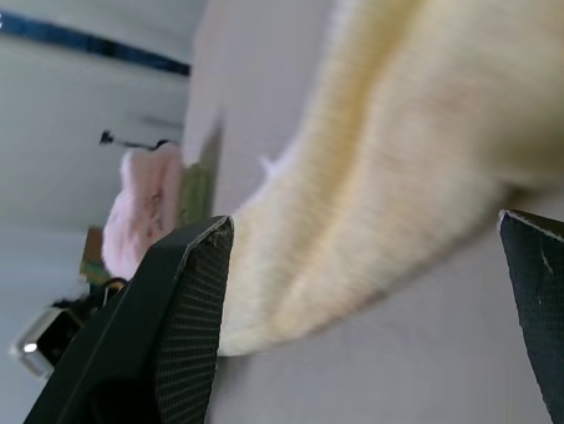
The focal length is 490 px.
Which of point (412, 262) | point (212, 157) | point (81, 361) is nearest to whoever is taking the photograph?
point (81, 361)

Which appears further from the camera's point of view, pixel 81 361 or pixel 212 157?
pixel 212 157

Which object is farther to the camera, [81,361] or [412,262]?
[412,262]

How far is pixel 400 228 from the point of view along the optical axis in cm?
18.2

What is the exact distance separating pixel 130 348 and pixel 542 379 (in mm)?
70

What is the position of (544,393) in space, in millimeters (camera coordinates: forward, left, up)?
(86, -47, -32)

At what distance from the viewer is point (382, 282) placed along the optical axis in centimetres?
19.3

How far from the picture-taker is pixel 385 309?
0.191 metres

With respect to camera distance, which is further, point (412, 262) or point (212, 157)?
point (212, 157)

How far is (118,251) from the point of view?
59.4 cm

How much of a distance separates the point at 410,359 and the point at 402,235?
44 millimetres

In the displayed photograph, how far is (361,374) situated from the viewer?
0.675ft

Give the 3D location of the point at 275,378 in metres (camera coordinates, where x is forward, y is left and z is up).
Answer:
(0.299, 0.003, -0.099)

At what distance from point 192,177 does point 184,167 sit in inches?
0.60

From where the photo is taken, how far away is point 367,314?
204 mm

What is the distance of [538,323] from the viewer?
86mm

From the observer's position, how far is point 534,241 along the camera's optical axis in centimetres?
8.7

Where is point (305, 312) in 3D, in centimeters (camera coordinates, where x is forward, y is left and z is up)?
(25.9, -1.3, -5.2)

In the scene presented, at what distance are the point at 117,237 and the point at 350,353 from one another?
1.458 feet

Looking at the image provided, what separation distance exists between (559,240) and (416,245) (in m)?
0.094

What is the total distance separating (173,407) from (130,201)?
523mm

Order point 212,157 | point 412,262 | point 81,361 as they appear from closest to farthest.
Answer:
point 81,361 < point 412,262 < point 212,157

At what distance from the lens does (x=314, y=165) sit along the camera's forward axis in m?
0.233
